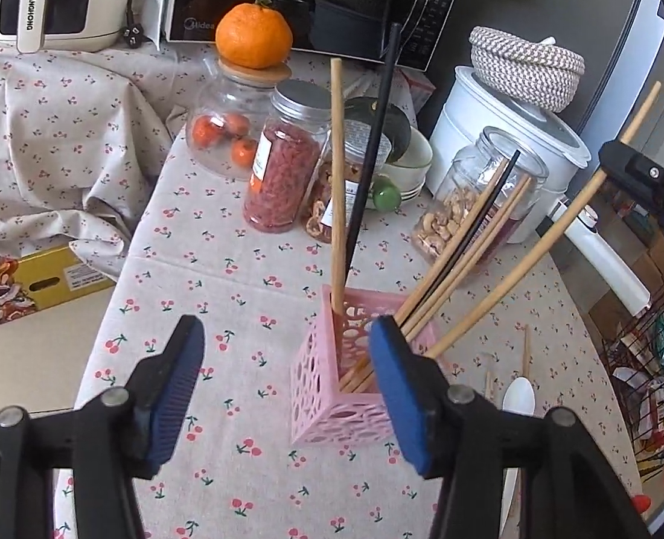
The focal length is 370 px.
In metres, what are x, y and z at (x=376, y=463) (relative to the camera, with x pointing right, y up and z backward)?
(0.038, -0.148, -0.255)

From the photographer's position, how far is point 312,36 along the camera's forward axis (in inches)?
17.64

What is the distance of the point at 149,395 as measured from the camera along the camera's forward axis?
2.94 inches

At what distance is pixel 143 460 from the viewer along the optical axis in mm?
63

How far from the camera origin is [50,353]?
471 millimetres

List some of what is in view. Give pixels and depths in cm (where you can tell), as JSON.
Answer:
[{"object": "white spoon", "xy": [520, 396], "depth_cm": 32.5}, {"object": "pink perforated holder", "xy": [351, 384]}]

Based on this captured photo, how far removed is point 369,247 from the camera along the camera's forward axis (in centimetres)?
41.0

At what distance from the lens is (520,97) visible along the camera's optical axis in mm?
396

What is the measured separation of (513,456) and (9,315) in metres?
0.695

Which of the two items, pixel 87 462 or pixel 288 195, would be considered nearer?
pixel 87 462

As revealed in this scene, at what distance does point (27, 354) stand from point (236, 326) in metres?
0.458

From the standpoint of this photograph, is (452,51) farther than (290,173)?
Yes

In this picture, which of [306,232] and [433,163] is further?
[433,163]

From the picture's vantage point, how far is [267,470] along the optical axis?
22.7 cm

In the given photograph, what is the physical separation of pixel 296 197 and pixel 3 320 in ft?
1.813

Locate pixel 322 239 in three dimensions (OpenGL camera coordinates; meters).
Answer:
(-0.010, 0.031, -0.390)

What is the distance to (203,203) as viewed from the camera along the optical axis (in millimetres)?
368

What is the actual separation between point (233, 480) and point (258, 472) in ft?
0.060
